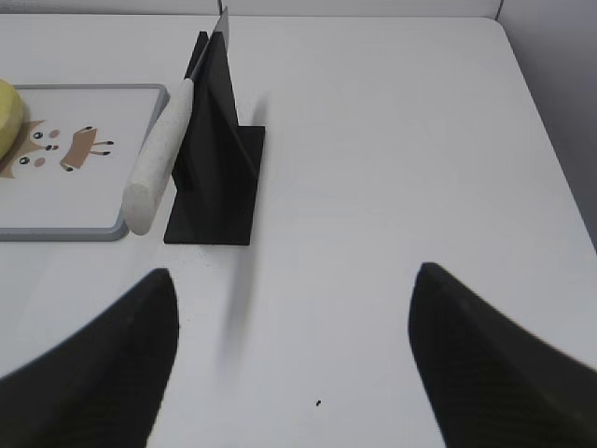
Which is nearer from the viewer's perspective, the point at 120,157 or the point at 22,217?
the point at 22,217

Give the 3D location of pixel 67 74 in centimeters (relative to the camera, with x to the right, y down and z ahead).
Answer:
(-29.2, -16.7, 58.0)

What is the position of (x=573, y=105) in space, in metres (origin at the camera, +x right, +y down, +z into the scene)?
(0.360, -0.133, 0.609)

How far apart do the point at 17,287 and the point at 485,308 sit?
16.24 inches

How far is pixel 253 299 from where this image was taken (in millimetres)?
382

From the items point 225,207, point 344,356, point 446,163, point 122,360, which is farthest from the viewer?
point 446,163

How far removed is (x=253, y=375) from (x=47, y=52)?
519 millimetres

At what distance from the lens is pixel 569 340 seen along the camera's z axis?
354 mm

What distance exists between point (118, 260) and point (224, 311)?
111 mm

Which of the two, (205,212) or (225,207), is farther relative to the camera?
(225,207)

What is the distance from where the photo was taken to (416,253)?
1.328ft

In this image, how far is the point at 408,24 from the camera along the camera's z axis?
63.4 centimetres

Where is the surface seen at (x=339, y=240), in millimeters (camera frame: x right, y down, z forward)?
(35, 30, 415)

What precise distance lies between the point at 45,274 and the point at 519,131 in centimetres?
48.8

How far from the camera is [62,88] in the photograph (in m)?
0.556

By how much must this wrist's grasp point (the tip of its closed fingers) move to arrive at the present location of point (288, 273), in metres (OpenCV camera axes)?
(-0.009, 0.032, 0.274)

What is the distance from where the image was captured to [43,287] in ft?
1.292

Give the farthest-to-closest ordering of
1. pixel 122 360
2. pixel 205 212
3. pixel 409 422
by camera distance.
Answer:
pixel 205 212 → pixel 409 422 → pixel 122 360

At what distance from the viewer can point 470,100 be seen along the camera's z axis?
0.531 metres

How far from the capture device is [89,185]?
0.458 m

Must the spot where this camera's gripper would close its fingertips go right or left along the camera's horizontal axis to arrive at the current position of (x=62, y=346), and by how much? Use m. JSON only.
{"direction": "left", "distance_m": 0.041}

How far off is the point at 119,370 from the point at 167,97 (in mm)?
505

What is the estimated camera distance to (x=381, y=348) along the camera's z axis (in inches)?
13.89

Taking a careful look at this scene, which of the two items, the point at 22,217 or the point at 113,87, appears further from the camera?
the point at 113,87

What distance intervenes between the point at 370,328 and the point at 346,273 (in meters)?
0.051

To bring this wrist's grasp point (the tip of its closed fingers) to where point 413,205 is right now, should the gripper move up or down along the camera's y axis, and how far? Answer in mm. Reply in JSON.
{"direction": "up", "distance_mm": 27}

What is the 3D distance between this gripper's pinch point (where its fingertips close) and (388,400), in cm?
24.5
